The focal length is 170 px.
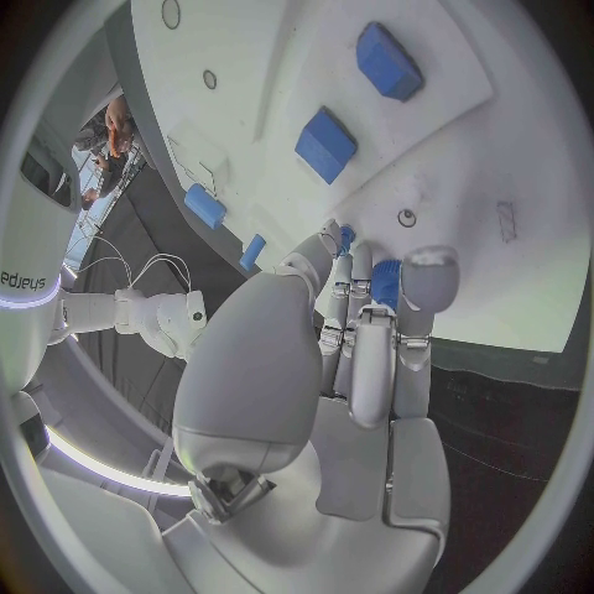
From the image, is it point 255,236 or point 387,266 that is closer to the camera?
point 387,266

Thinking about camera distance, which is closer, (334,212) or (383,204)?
(383,204)

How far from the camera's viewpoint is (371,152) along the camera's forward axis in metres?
0.061

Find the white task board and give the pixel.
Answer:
(495, 149)

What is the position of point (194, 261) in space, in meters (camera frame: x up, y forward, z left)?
(0.193, 0.940, 0.667)

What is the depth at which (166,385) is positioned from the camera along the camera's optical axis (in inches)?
36.88

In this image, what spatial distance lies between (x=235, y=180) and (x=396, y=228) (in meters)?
0.156

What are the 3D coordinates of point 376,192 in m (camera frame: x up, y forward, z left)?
(0.050, 0.084, -0.045)

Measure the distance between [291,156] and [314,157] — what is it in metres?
0.037

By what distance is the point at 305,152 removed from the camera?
62 millimetres

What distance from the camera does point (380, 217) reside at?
0.318 ft

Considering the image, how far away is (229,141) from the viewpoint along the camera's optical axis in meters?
0.108

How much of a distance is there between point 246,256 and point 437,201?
18.6 centimetres

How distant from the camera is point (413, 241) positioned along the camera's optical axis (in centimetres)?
9.3

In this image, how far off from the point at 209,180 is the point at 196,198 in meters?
0.090

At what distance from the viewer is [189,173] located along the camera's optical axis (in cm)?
15.9

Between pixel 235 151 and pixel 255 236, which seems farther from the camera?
pixel 255 236

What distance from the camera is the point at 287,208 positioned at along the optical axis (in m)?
0.143
